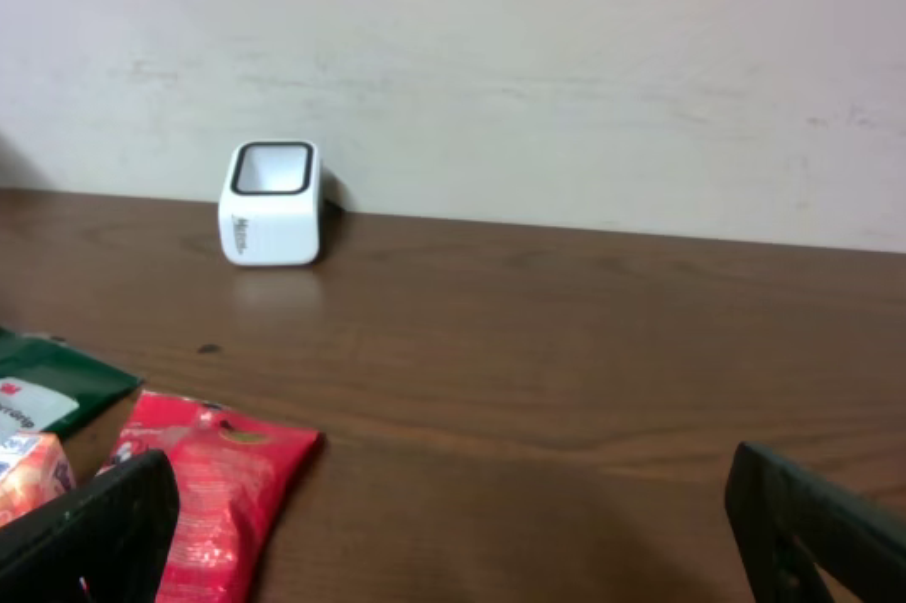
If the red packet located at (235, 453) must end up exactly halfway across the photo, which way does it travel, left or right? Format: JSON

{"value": "right"}

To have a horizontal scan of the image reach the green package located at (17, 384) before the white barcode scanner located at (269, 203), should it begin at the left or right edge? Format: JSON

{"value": "left"}

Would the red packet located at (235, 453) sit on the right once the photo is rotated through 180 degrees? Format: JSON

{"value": "yes"}

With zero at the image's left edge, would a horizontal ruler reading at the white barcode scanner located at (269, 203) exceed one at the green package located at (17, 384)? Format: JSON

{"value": "yes"}

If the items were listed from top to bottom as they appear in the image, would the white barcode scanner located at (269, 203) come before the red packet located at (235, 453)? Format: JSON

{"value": "yes"}

